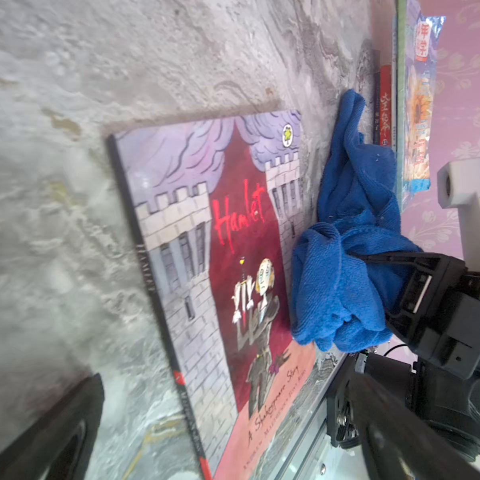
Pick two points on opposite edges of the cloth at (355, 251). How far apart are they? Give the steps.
Actual size ≈ 18.1 cm
Edges: (324, 350), (389, 148)
Apparent size = √((389 - 324)² + (350 - 148)²) = 212 px
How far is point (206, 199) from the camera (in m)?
0.14
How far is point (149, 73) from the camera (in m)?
0.11
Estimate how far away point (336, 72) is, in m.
0.27
